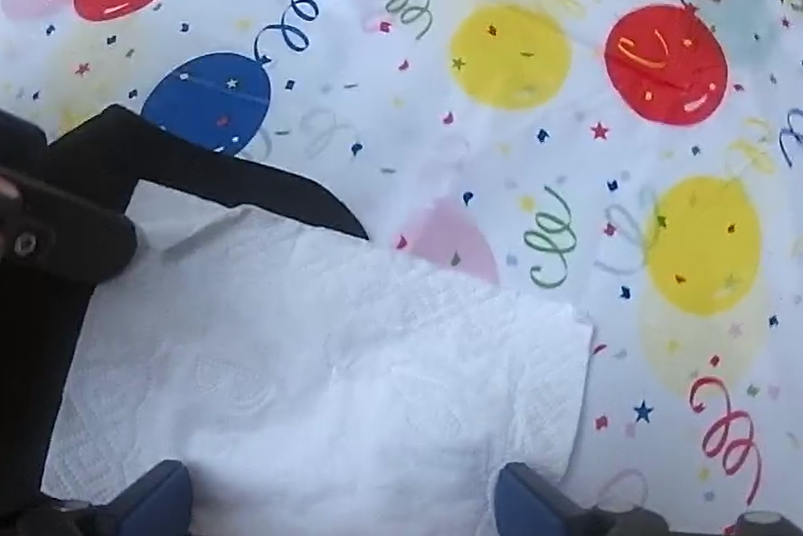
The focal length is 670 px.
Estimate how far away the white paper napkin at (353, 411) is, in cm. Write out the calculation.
Real size: about 12.9 cm
Opposite edges: (83, 330), (562, 474)
Apparent size = sqrt((562 - 83)^2 + (474 - 330)^2) = 500 px
Distance from the camera = focal length * real size / apparent size = 670 * 12.9 / 500 = 17.3 cm
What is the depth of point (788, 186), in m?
0.185
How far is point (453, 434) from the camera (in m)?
0.167
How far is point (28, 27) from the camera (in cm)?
21.5
